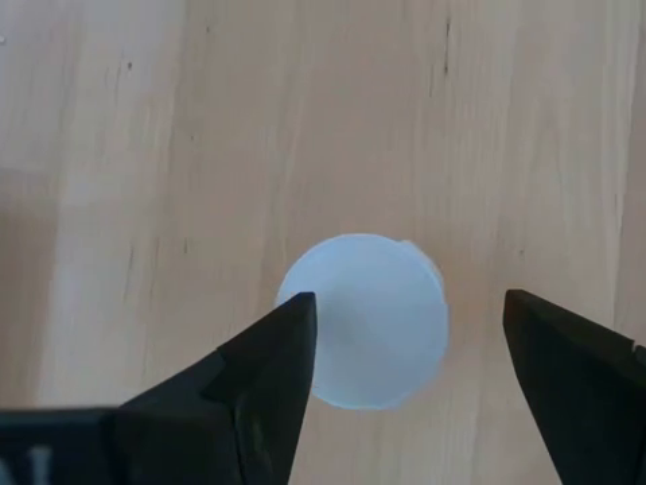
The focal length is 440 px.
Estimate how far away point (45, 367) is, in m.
0.189
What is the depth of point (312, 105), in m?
0.181
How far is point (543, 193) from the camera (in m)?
0.169
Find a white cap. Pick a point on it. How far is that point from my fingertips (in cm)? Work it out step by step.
Where the fingertips would meet: pixel (419, 315), depth ~ 10.9 cm
White cap: pixel (374, 280), depth ~ 10.8 cm
Ahead = object depth - fingertip depth = 10.8 - 10.9 = -0.1 cm
Right of the fingertips ~ -1.1 cm
Down from the fingertips ~ -0.9 cm
Distance = sqrt(ahead**2 + right**2 + down**2) = sqrt((-0.1)**2 + (-1.1)**2 + (-0.9)**2) = 1.4 cm
